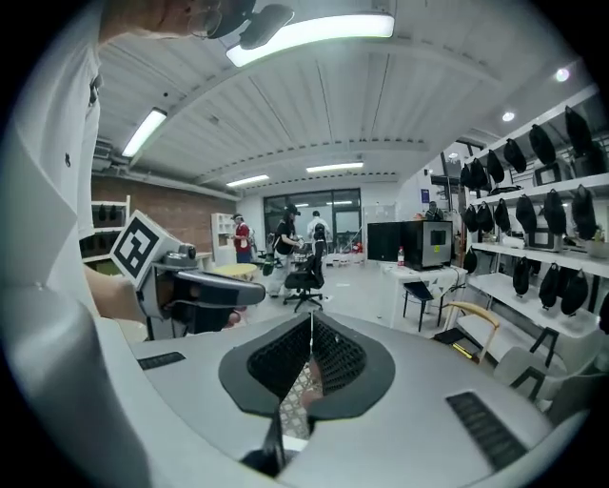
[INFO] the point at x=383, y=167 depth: 336.9 cm.
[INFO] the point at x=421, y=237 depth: 108.3 cm.
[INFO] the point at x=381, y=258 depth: 158.7 cm.
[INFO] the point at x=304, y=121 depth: 182.5 cm.
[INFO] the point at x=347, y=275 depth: 338.3 cm.
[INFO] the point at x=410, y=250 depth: 124.1 cm.
